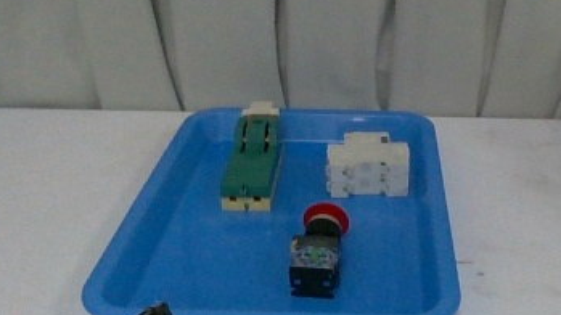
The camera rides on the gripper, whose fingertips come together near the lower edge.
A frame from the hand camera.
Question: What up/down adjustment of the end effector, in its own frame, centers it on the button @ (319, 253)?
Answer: In the gripper's frame, the vertical correction needed to align with the button @ (319, 253) is 8.6 in down.

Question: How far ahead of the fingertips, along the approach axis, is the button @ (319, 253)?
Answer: In the pointing direction, the distance still to close between the jaws and the button @ (319, 253) is 12.2 in.

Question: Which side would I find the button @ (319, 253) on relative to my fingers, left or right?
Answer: To reach the button @ (319, 253), the hand has to go left.

